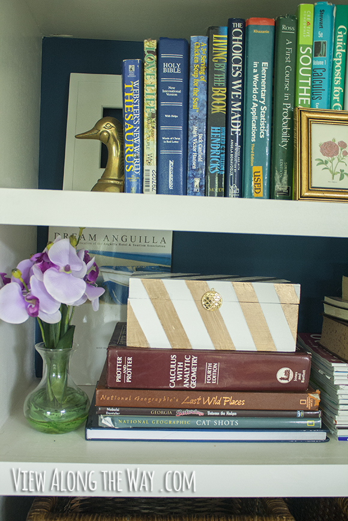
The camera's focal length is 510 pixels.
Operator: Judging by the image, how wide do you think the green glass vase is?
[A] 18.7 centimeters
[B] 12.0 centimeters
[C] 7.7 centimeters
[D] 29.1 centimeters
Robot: [C] 7.7 centimeters
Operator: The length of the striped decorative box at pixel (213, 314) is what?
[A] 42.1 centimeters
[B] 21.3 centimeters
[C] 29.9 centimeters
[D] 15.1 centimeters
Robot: [B] 21.3 centimeters
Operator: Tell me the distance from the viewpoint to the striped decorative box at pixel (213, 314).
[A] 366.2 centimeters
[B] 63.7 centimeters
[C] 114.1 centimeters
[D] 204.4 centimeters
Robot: [B] 63.7 centimeters
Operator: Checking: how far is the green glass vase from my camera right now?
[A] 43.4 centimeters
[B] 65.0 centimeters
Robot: [B] 65.0 centimeters
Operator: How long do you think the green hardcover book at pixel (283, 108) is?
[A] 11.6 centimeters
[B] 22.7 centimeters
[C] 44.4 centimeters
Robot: [B] 22.7 centimeters
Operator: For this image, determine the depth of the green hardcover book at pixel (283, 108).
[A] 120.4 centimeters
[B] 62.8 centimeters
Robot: [B] 62.8 centimeters
